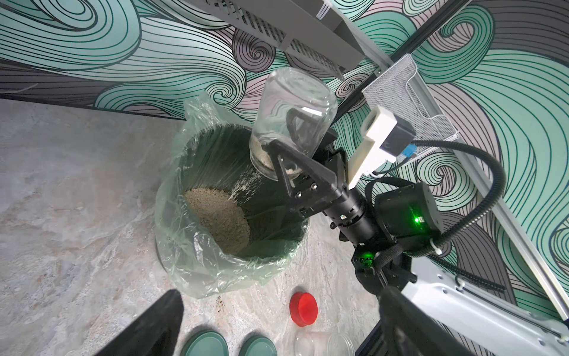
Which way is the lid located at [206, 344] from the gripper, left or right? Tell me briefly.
From what I can see, left.
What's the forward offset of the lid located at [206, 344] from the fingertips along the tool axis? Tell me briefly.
Around 13.6 centimeters to go.
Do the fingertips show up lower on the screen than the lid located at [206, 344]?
No.
